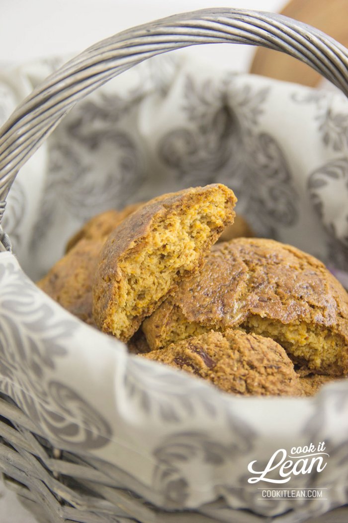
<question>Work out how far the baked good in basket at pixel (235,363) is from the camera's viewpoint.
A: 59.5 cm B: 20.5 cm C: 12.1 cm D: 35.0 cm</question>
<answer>D</answer>
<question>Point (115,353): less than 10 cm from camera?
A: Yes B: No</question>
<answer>B</answer>
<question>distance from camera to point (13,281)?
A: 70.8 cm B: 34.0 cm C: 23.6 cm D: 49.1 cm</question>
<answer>B</answer>
